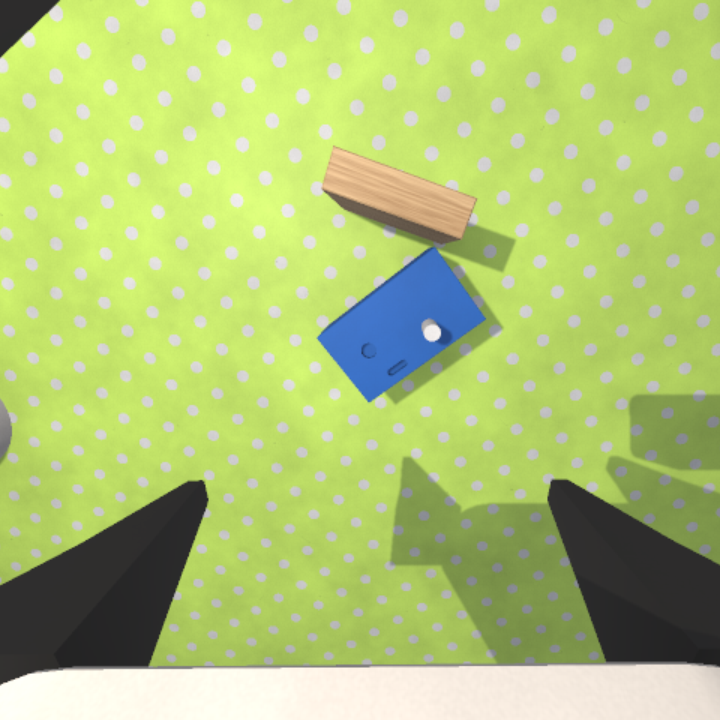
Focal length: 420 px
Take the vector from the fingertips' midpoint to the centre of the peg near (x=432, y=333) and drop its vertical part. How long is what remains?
approximately 39 mm
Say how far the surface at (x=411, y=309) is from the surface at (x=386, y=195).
approximately 78 mm
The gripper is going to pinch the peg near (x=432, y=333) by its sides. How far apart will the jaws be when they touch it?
approximately 10 mm
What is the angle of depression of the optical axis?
approximately 75°
